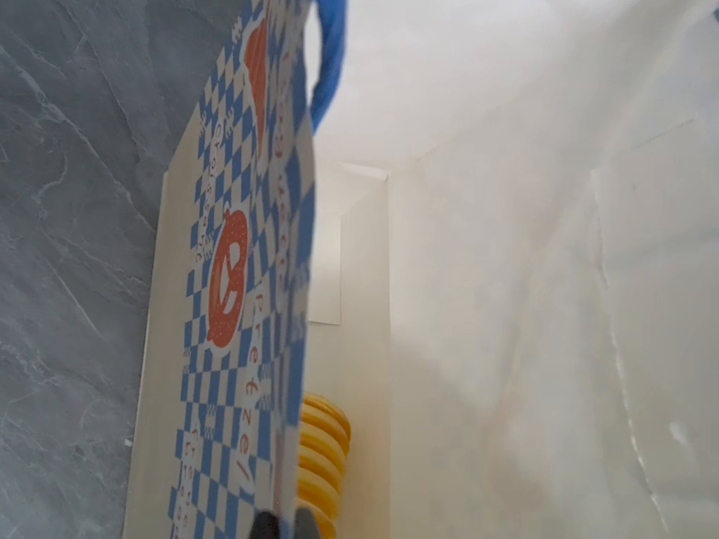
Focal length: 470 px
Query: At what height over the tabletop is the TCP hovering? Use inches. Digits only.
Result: 9.8
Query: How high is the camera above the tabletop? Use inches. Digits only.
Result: 13.8
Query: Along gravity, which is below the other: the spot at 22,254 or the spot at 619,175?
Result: spot at 22,254
